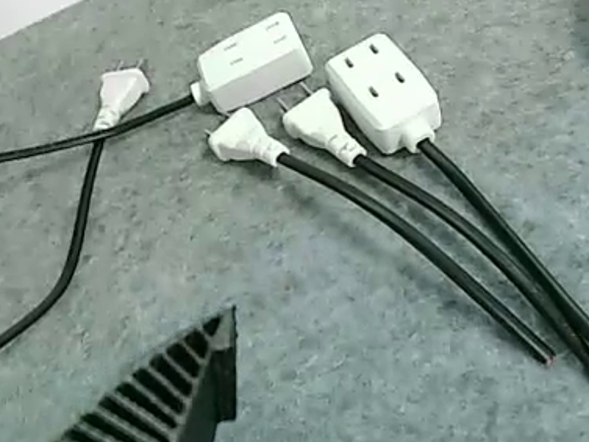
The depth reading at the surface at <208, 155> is 28.1cm.
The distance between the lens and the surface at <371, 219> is 24.7cm.
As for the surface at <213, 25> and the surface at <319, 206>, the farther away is the surface at <213, 25>.
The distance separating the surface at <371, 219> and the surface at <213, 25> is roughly 13.2cm.
